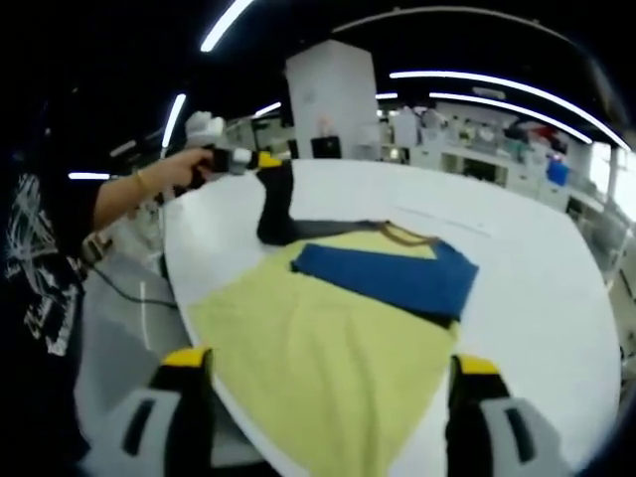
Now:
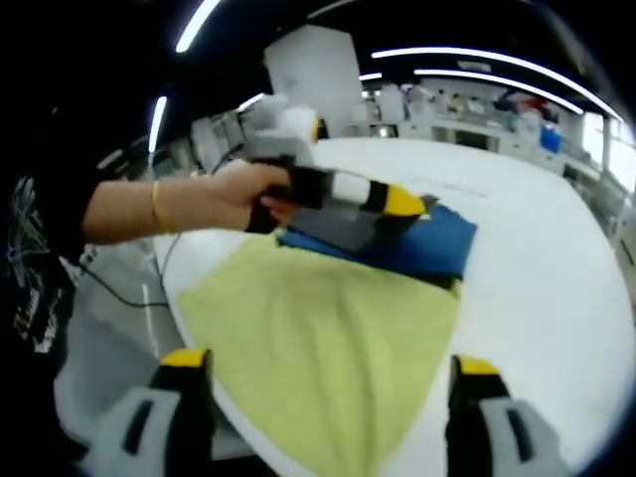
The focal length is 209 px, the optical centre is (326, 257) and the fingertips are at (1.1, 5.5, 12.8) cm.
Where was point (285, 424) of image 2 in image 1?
[293, 434]
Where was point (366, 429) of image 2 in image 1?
[369, 441]
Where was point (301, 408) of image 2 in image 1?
[308, 421]
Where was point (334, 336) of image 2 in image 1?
[339, 360]
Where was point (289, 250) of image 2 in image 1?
[302, 277]
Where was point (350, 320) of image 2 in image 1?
[355, 347]
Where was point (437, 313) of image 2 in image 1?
[435, 351]
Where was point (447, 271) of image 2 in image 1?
[446, 313]
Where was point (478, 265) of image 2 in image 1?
[474, 306]
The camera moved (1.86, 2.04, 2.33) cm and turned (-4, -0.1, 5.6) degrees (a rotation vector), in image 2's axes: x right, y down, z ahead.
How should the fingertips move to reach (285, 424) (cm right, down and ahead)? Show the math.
Same point in image 1: (293, 434)
Lens distortion: too large to triangulate
Estimated depth: about 13.4 cm
Right of the camera: about -3.5 cm
Down from the camera: about 14.3 cm
From the fingertips = (right, down, depth) - fingertips = (-3.5, 14.3, 13.4) - (1.1, 5.5, 12.8) = (-4.6, 8.8, 0.6) cm
Is that point where the fingertips would close? no
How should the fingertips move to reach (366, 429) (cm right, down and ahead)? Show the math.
Same point in image 1: (369, 441)
Lens distortion: too large to triangulate
Estimated depth: about 12.1 cm
Right of the camera: about 3.2 cm
Down from the camera: about 13.5 cm
From the fingertips = (right, down, depth) - fingertips = (3.2, 13.5, 12.1) - (1.1, 5.5, 12.8) = (2.1, 8.0, -0.7) cm
Is that point where the fingertips would close? no
